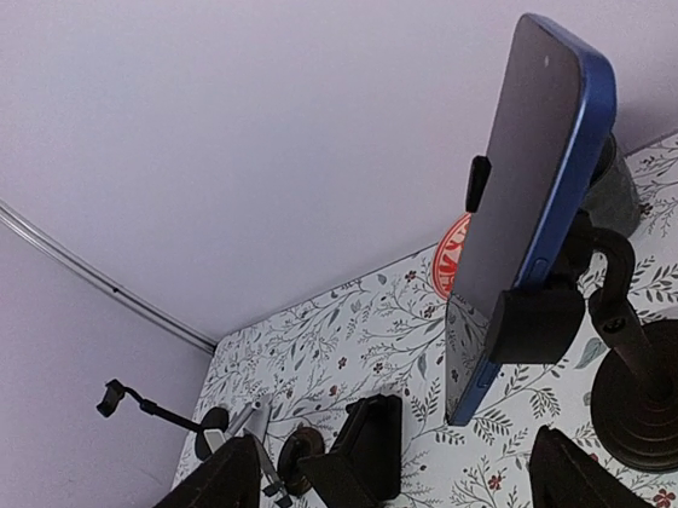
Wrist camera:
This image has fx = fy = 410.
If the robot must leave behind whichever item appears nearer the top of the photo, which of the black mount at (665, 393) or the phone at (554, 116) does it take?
the black mount
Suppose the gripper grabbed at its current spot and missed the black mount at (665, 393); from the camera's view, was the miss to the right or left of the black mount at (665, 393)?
left
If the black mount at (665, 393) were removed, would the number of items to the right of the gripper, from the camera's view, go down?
yes
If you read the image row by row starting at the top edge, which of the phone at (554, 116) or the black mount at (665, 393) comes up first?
the phone
